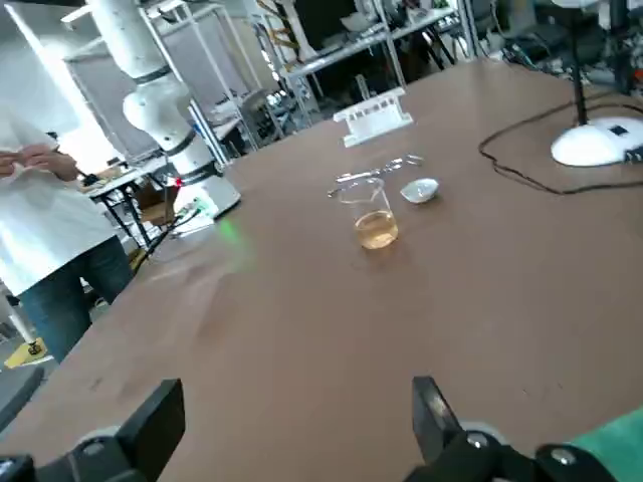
**Question:** Depth order question: does the spot at (527, 449) come after the spot at (177, 461) going away from the camera? Write 1 for yes and 0 for no.
**Answer:** 0

**Question:** Would you say the spot at (337, 328) is behind the spot at (385, 162), depth-wise, from the camera's view? Write 1 for yes and 0 for no.
**Answer:** 0

**Question:** Estimate how far from the lens the spot at (148, 422) is. Answer in a sentence.
**Answer:** Along the camera's viewing axis, the spot at (148, 422) is 13.1 centimetres out.

**Question:** How much distance separates the camera from the spot at (352, 385)? Answer in a sentence.
**Answer:** From the look of it, the spot at (352, 385) is 44.1 centimetres from the camera.

**Question:** distance camera the spot at (482, 182)
Answer in a sentence.
**Answer:** In camera coordinates, the spot at (482, 182) has a depth of 70.6 centimetres.

**Question:** I'm wondering how far the spot at (337, 328) is from the spot at (385, 162). Answer in a sentence.
**Answer:** A string stretched from the spot at (385, 162) to the spot at (337, 328) would measure 57.7 centimetres.

